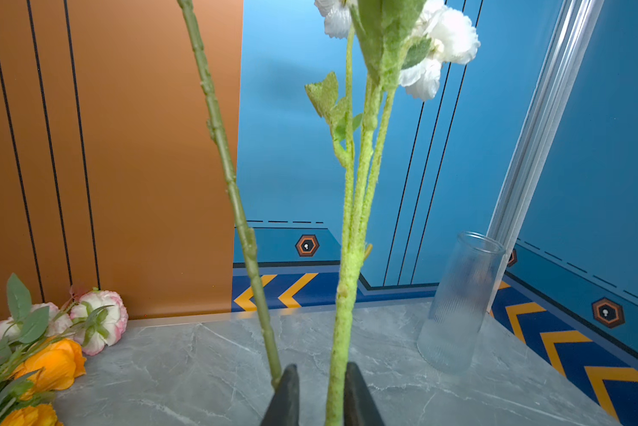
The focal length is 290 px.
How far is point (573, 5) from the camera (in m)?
0.527
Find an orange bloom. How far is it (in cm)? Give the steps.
Position in the image: (60, 360)
Edge pixels: (42, 349), (57, 389)
Size in the image = sqrt((57 - 42)^2 + (389 - 349)^2) = 43 px
True size: about 5.0 cm
Depth = focal length * true size / size in the image = 290 * 5.0 / 43 = 33.7 cm
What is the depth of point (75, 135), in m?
0.385
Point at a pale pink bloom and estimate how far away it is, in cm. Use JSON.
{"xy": [114, 319], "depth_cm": 40.2}
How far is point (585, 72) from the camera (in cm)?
53.5
